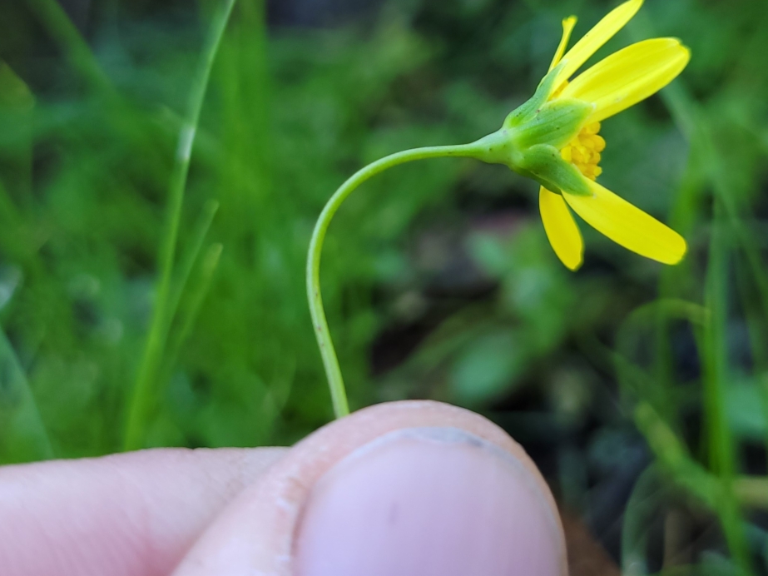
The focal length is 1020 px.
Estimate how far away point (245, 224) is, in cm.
8.6
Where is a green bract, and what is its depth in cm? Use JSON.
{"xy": [540, 140], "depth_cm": 5.7}
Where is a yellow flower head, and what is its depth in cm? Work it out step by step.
Location: (577, 139)
Endpoints: (576, 269), (603, 17)
Size in pixels = √((603 - 576)² + (269 - 17)²) = 253 px
True size ≈ 1.4 cm
Depth = focal length · true size / size in pixels = 1020 · 1.4 / 253 = 5.6 cm
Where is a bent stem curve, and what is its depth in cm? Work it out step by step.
Location: (317, 251)
Endpoints: (333, 409), (397, 151)
Size in pixels = √((397 - 333)² + (409 - 151)²) = 266 px
True size ≈ 1.4 cm
Depth = focal length · true size / size in pixels = 1020 · 1.4 / 266 = 5.4 cm
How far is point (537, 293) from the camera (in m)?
0.08
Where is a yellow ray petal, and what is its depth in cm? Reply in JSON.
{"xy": [628, 76], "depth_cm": 5.7}
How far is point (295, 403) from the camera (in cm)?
8.3
